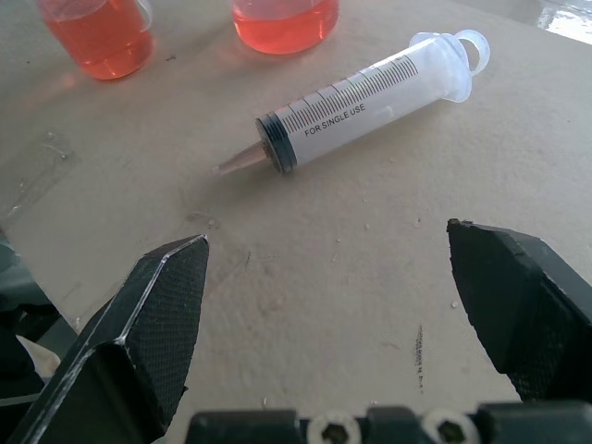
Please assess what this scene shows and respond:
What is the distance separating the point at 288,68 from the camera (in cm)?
25.9

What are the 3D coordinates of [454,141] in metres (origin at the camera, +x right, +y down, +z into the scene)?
(0.094, -0.046, 0.209)

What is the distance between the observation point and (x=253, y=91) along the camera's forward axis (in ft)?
0.827

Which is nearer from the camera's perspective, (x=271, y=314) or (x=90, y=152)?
(x=271, y=314)

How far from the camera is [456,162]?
0.204 m

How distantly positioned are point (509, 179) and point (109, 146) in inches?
10.02

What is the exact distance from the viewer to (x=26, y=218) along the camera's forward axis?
24.0cm

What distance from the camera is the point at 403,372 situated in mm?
162

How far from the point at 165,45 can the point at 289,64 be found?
11.3cm

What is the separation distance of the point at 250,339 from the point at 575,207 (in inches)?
6.98

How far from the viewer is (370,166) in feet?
0.693

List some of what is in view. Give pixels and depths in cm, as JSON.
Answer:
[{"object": "syringe", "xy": [361, 101], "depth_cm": 20.6}]

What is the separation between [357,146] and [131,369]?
0.603 feet

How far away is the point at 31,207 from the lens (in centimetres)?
24.3

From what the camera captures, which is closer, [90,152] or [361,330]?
[361,330]

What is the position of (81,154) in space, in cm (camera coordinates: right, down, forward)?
(-14.9, -4.8, 25.7)

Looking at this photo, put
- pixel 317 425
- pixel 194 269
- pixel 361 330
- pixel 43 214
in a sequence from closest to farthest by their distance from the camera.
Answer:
pixel 317 425
pixel 194 269
pixel 361 330
pixel 43 214

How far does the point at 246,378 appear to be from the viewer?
0.552ft
